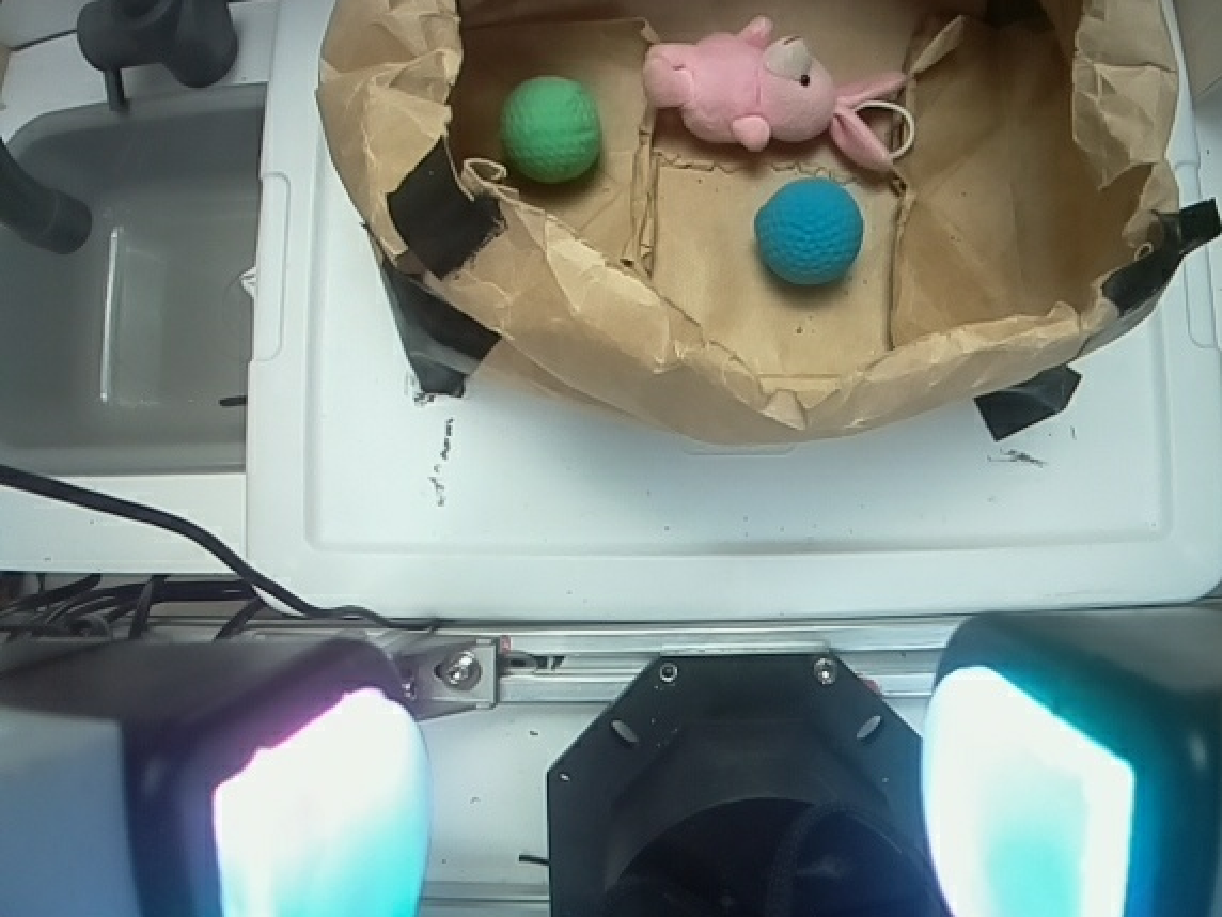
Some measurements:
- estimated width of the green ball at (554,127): 4.1 cm
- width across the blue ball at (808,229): 4.1 cm
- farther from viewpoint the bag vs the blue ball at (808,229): The blue ball
